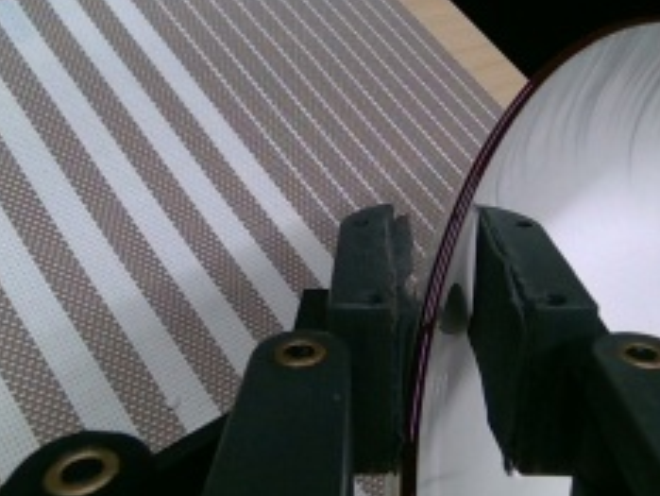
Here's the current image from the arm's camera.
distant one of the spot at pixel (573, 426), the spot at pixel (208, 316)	The spot at pixel (208, 316)
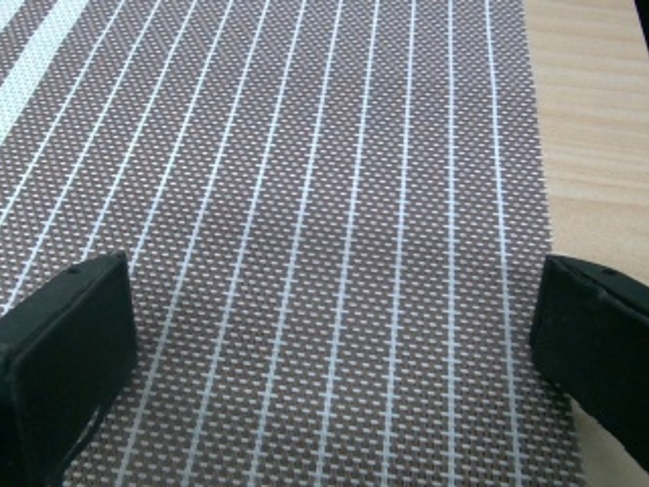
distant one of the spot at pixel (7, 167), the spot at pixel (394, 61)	The spot at pixel (394, 61)
